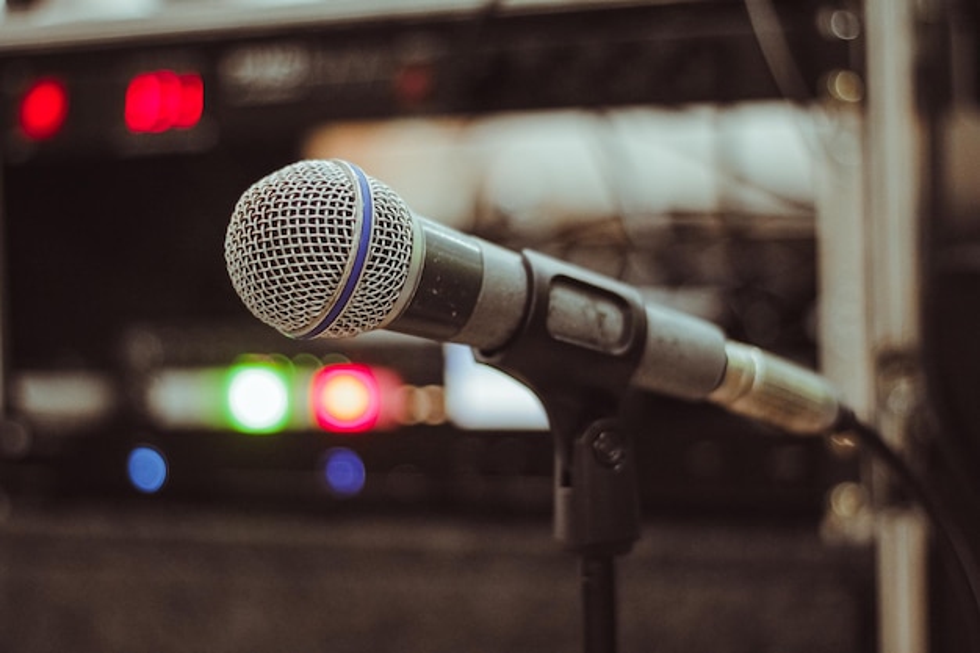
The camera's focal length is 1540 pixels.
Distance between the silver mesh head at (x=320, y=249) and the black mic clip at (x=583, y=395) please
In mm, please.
115 mm
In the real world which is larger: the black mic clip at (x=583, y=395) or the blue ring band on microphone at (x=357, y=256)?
The black mic clip
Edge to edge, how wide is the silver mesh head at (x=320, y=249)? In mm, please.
51 mm
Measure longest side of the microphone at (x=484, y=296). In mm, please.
183 mm
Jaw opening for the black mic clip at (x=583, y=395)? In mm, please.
46 mm
